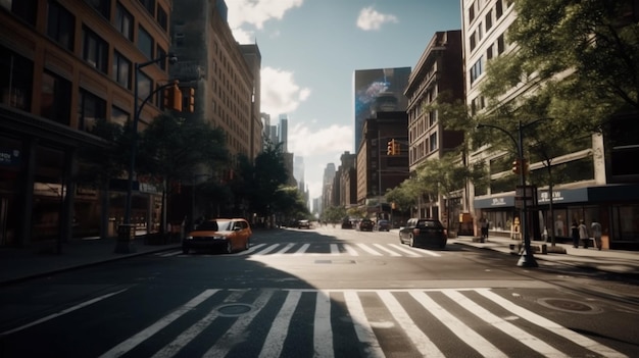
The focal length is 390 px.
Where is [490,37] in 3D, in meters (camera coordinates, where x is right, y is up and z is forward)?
(16.14, 13.40, 36.62)

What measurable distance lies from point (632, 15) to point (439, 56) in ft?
106

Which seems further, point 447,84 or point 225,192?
point 447,84

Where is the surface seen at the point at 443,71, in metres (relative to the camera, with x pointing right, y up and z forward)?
(16.94, 14.64, 52.97)

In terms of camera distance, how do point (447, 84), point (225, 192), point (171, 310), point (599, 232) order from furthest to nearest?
point (447, 84) > point (225, 192) > point (599, 232) > point (171, 310)

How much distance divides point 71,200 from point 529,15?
2548 centimetres

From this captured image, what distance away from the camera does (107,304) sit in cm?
759

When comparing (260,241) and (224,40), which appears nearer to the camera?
(260,241)

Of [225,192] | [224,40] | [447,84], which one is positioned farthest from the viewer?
[224,40]

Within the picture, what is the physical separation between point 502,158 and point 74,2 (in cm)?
2668

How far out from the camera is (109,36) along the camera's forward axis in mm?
27000

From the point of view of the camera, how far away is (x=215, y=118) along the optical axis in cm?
5775

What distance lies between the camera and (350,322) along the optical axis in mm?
6293

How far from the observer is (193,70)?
175ft

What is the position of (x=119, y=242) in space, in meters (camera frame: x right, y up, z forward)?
(-9.03, -2.86, 17.55)

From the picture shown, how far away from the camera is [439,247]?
73.1 ft

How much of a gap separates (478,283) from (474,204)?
31.8 meters

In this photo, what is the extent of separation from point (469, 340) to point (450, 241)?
2629 centimetres

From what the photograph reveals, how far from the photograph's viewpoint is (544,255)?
18.2 metres

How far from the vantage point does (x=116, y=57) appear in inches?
1126

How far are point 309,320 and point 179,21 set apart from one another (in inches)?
2282

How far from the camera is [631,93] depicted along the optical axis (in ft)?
46.7

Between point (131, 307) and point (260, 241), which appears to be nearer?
point (131, 307)
